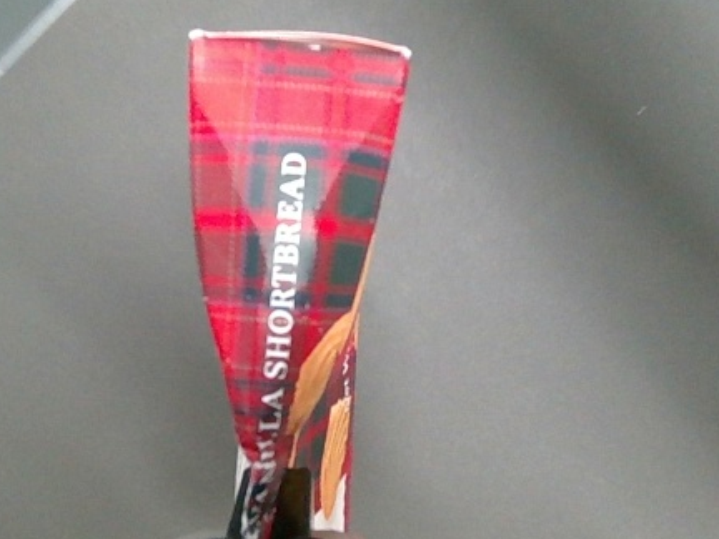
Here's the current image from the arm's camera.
- distance the red cookie box at (x=297, y=267) and the surface at (x=435, y=275)
- approx. 13.9in
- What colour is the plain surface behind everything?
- The surface in the background is grey.
- From this vantage point, how far off is the red cookie box at (x=297, y=267)?
- approx. 4.6in
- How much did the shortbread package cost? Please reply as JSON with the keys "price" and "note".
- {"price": null, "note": "The photo doesn't show what the package cost, so I can't tell."}
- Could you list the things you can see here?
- I can see a tartan-patterned shortbread package, a dark object at the bottom edge that looks like part of a gripper, and a plain background surface.
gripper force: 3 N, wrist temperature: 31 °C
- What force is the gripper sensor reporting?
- The gripper force sensor reads 3 N.
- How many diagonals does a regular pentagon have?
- Five diagonals
